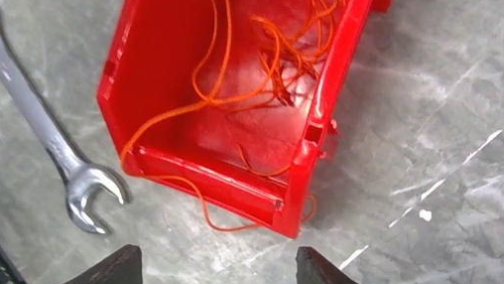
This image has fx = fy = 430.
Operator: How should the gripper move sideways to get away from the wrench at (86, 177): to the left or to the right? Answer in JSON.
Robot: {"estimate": "right"}
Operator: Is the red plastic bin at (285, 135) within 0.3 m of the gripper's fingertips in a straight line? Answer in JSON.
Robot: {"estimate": true}
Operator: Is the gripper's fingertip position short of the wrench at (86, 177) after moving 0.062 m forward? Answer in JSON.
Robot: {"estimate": true}
